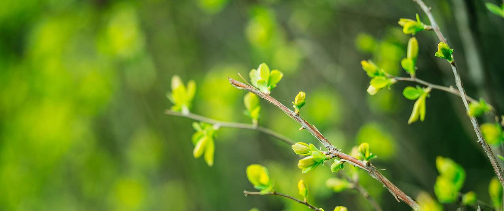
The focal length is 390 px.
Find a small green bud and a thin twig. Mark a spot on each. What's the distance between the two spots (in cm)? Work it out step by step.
Small green bud: at (181, 95), depth ~ 17.6 cm
Thin twig: at (258, 129), depth ~ 16.3 cm
Gap in the image plane ~ 3.7 cm
Depth gap = 17.6 - 16.3 = 1.3 cm
Distance = sqrt(gap in the image plane**2 + depth gap**2) = sqrt(3.7**2 + 1.3**2) = 3.9 cm
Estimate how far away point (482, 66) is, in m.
0.191
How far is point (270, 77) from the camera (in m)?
0.140
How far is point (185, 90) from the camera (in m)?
0.177
